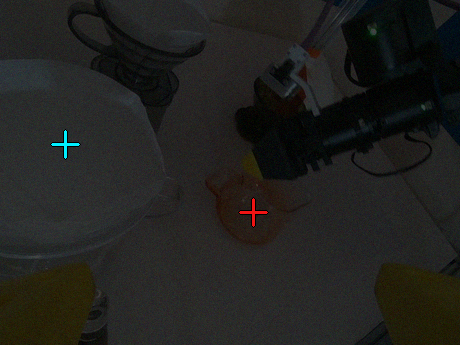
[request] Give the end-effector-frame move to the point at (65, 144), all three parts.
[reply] Left 9 cm / up 2 cm / forward 7 cm.
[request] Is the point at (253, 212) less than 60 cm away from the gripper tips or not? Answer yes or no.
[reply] Yes.
